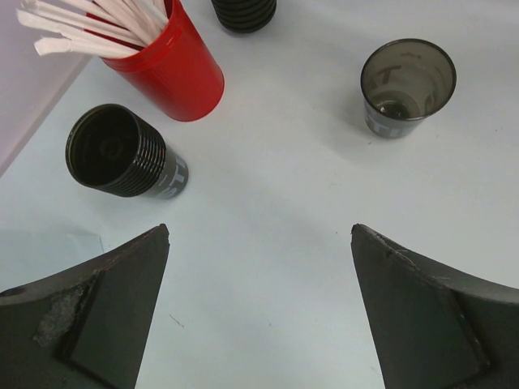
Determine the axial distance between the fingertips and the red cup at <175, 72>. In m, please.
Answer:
Around 0.253 metres
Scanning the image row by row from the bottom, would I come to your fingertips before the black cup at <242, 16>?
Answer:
Yes
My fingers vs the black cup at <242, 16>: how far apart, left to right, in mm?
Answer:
Left: 24 millimetres
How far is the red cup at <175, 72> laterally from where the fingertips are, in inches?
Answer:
Left: 3.7 inches
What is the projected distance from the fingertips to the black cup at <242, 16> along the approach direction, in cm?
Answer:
Around 37.2 centimetres
